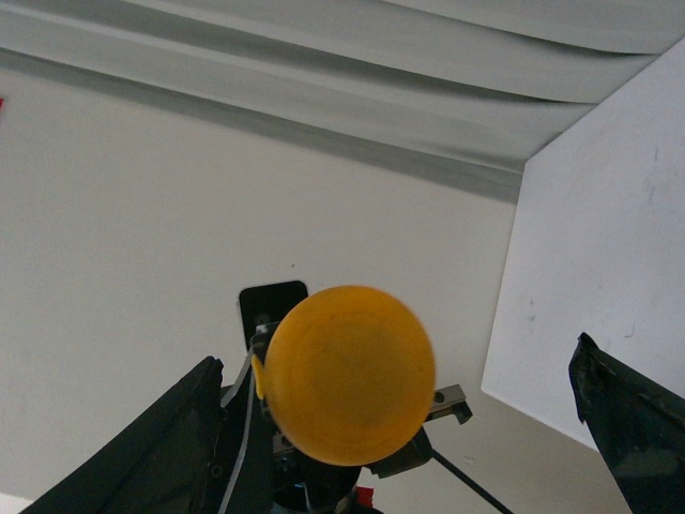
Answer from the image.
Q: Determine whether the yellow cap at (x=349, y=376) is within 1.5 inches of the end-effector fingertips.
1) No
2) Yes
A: 2) Yes
